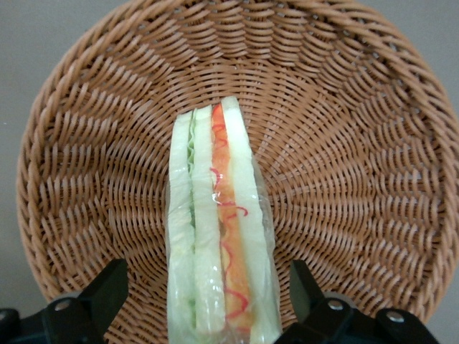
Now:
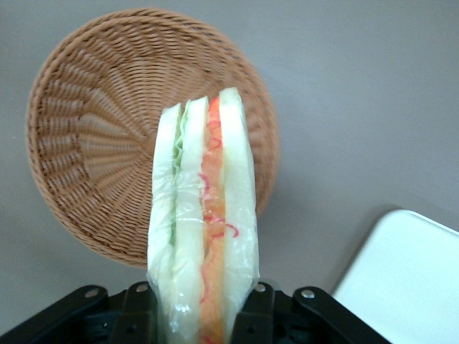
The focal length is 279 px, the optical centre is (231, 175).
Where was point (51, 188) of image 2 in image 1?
[52, 265]
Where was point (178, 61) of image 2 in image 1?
[284, 71]
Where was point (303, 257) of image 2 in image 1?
out of view
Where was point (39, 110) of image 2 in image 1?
[47, 132]
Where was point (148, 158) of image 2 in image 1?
hidden
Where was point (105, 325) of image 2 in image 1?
on the gripper
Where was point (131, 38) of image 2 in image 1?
[224, 26]
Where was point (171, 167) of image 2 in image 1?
moved
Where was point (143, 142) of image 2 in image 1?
hidden
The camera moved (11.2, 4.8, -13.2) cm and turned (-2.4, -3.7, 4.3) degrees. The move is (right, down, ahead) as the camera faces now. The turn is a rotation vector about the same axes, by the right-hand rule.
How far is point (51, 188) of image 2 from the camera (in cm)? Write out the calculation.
Match in image 1: (52, 265)
Lens distortion: small
With the camera's turn undone = (52, 265) rotated by (2.4, 3.7, -4.3) degrees = (85, 261)
Disparity in y = 261 − 188 = 73 px
Pixels from centre = 261 − 175 = 86 px
Depth = (focal length × move down − pixels from centre × move ahead) ÷ disparity = (279 × 4.8 − 86 × (-13.2)) ÷ 73 = (1339.2 − (-1135.2)) ÷ 73 = 2474.4 ÷ 73 = 33.9 cm
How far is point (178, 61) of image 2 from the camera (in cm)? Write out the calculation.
Match in image 1: (284, 71)
Lens distortion: small
With the camera's turn undone = (284, 71) rotated by (2.4, 3.7, -4.3) degrees = (295, 51)
Disparity in x = 295 − 178 = 117 px
Pixels from centre = 295 − 231 = 64 px
Depth = (focal length × move right − pixels from centre × move ahead) ÷ disparity = (279 × 11.2 − 64 × (-13.2)) ÷ 117 = (3124.8 − (-844.8)) ÷ 117 = 3969.6 ÷ 117 = 33.9 cm
